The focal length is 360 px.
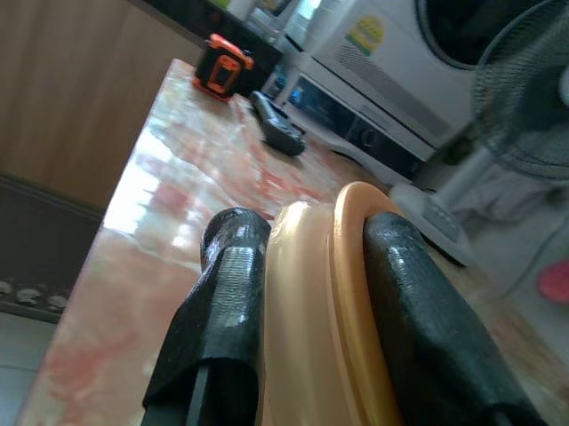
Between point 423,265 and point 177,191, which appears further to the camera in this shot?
point 177,191

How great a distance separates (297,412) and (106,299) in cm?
16.9

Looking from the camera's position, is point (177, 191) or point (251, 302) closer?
point (251, 302)

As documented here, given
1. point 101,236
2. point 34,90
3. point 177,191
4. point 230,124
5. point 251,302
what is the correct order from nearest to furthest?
1. point 251,302
2. point 101,236
3. point 177,191
4. point 230,124
5. point 34,90

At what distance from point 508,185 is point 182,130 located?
885 mm

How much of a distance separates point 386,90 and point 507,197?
0.432 m

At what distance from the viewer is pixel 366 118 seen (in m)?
1.048

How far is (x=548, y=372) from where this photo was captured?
0.580 m

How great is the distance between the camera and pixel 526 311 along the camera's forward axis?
0.850 metres

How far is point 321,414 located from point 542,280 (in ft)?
3.261

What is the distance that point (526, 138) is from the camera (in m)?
0.732

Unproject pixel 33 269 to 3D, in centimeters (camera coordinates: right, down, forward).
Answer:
(-65.4, 14.2, 92.0)

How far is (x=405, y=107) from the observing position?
1.025m

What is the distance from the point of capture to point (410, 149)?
1.130 metres

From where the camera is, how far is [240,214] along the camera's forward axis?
0.317ft

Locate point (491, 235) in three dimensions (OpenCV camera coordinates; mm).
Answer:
(546, 57, 954)

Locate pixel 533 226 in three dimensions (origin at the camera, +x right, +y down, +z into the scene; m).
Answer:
(0.616, 0.031, 0.890)

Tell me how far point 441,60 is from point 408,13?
0.154m

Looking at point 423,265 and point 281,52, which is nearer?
point 423,265

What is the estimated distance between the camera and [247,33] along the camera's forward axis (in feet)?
2.989

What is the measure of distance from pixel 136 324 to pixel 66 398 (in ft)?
0.168

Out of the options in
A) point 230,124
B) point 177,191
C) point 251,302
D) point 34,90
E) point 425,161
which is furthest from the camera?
point 425,161

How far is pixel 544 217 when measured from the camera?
2.876 ft
